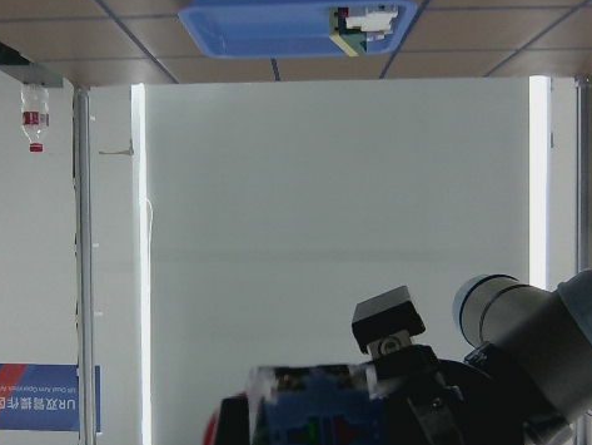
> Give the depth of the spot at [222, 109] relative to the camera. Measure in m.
2.54
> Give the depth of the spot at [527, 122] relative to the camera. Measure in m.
2.52
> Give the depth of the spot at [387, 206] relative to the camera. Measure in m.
2.54
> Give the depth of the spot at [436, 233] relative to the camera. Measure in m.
2.54
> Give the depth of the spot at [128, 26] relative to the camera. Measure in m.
0.95
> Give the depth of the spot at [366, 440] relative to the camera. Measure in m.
0.14
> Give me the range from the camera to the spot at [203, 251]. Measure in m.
2.56
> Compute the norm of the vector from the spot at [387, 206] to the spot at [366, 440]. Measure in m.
2.43
